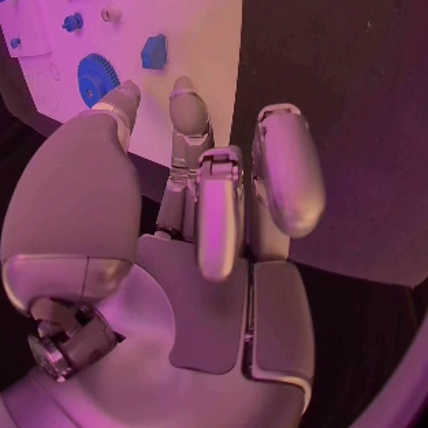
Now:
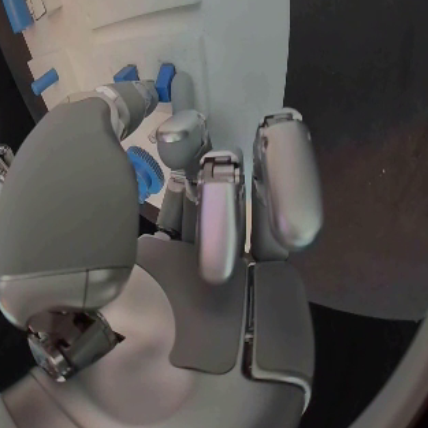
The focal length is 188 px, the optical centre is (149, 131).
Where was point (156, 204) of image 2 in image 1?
hidden
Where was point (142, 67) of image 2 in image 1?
out of view
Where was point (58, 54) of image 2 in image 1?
out of view
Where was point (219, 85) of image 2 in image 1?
out of view
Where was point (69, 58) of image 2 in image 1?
out of view
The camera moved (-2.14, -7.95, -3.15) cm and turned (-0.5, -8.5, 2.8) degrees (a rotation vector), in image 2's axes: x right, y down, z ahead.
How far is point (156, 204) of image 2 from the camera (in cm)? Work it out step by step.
In image 1: hidden, so can't triangulate
Depth ≈ 28.4 cm
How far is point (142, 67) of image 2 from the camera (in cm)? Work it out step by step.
In image 1: out of view, so can't triangulate
Depth ≈ 14.4 cm
